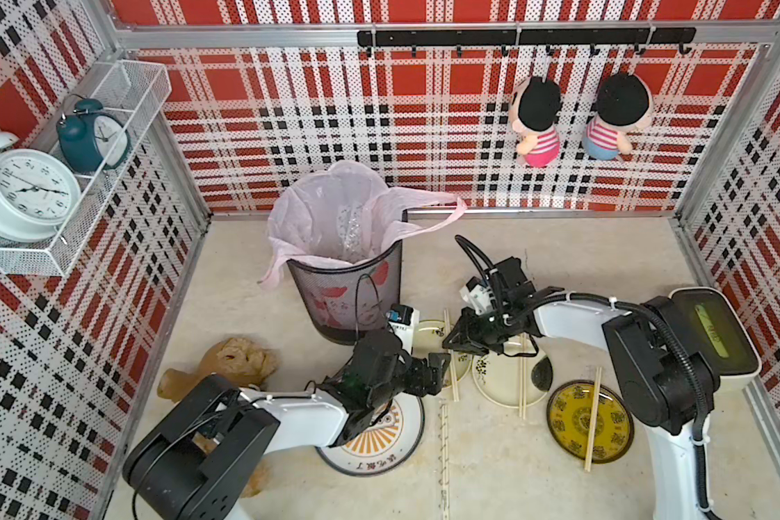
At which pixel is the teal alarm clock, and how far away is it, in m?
(108, 142), 0.762 m
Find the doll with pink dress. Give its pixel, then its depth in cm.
(539, 147), 100.5 cm
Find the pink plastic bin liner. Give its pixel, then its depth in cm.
(332, 213), 96.7 cm
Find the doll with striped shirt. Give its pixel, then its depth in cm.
(605, 139), 100.7 cm
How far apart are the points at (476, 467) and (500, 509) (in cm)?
7.4
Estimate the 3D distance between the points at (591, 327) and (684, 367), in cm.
14.8
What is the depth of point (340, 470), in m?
0.841
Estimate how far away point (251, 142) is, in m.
1.123
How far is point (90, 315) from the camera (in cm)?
87.0
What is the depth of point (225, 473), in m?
0.457
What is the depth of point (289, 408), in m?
0.563
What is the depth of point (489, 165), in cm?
120.6
